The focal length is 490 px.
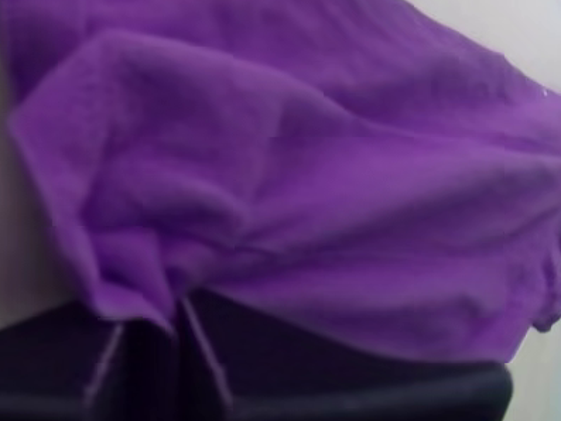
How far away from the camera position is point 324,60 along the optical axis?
15.7cm

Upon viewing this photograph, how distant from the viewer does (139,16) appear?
109mm

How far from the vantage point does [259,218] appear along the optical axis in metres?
0.14

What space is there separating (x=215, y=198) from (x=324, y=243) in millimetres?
46

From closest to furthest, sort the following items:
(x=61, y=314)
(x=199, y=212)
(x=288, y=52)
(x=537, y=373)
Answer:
(x=61, y=314), (x=199, y=212), (x=288, y=52), (x=537, y=373)

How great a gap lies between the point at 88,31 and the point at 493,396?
0.10 m

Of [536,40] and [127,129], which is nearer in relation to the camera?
[127,129]

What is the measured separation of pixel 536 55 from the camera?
0.38 metres

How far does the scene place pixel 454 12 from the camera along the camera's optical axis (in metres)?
0.24

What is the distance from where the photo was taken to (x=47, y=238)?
0.340 feet

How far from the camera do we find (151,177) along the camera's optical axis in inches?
4.35

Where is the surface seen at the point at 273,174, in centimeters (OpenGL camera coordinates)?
(-0.2, 1.0, -14.0)

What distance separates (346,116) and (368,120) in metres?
0.01

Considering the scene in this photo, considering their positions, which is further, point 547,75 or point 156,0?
point 547,75

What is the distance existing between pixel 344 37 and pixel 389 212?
0.204 ft

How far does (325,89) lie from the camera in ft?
0.51

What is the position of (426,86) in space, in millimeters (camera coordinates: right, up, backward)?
(64, 50, -198)

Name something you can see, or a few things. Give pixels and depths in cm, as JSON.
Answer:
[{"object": "t-shirt", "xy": [300, 127], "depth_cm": 14.5}]
